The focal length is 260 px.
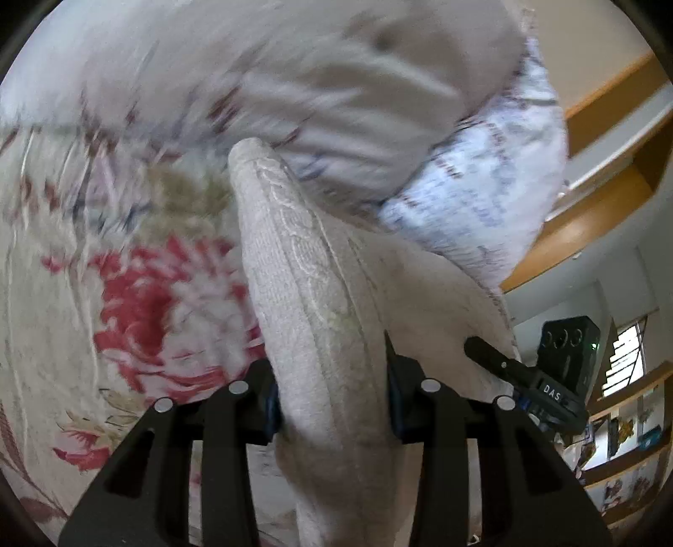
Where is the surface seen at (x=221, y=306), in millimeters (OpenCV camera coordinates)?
(-61, 17, 130)

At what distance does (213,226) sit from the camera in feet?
0.500

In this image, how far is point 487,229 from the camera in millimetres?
329

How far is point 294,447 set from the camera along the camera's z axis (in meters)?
0.073

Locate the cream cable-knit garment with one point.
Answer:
(320, 345)

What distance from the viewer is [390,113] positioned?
17.8 cm

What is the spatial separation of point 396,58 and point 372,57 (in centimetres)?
2.1

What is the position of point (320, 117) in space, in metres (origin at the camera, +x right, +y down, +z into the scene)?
(-0.010, -0.112, 0.160)

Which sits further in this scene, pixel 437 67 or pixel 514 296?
pixel 514 296

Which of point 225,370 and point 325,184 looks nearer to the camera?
point 225,370

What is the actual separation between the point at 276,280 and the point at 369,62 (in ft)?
0.497

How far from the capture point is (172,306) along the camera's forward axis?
11.7cm

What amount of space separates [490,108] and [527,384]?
0.307 meters

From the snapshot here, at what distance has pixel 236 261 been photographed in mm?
150

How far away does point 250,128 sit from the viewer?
0.152 meters

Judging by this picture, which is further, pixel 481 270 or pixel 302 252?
pixel 481 270

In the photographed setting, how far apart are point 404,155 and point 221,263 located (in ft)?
0.650

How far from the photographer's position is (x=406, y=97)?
167 mm
